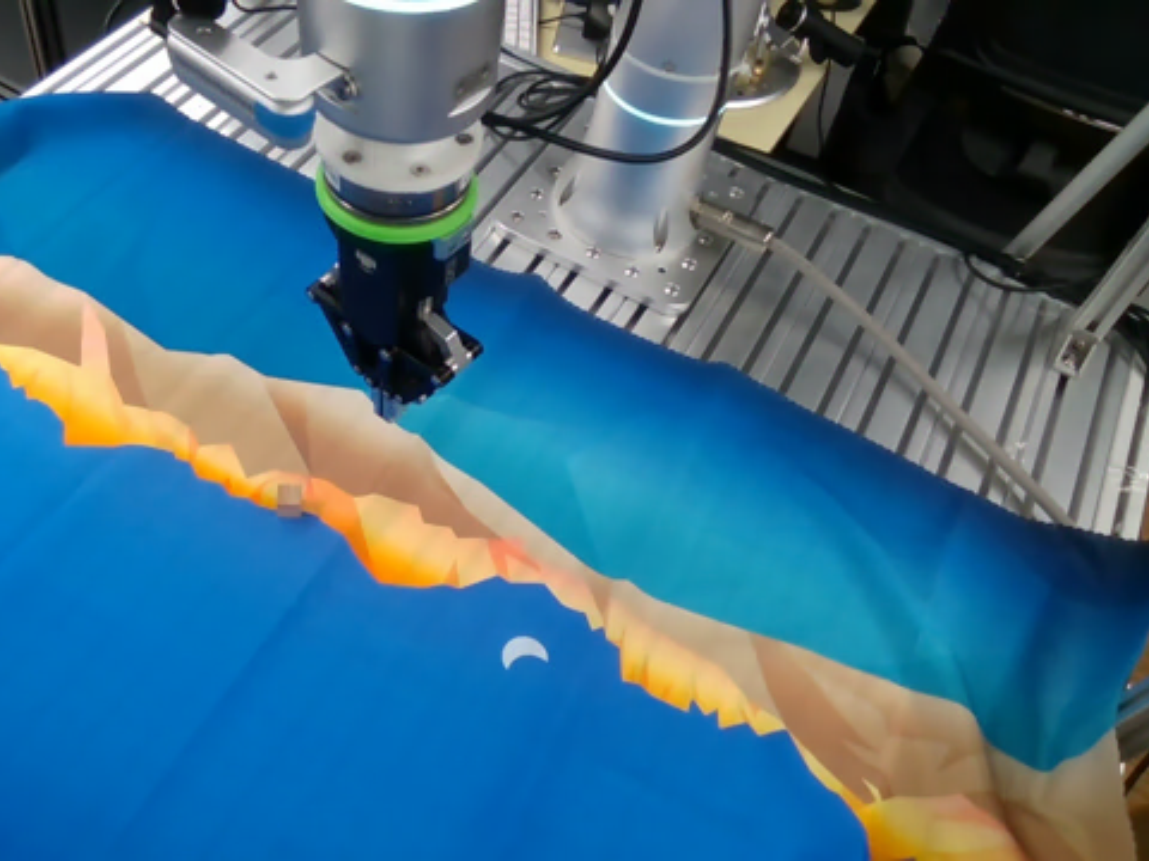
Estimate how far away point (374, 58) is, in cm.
48.6
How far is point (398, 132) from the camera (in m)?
0.516
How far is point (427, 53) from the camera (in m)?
0.486
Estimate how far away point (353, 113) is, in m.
0.514
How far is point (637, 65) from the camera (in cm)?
98.8
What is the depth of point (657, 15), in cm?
94.6
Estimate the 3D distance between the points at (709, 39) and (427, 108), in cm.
53.0
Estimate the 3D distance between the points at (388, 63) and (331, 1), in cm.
3.7
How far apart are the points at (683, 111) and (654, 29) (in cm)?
8.4
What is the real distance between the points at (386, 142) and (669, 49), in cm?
52.5
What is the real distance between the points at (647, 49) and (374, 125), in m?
0.537
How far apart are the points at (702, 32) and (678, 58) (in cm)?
3.1
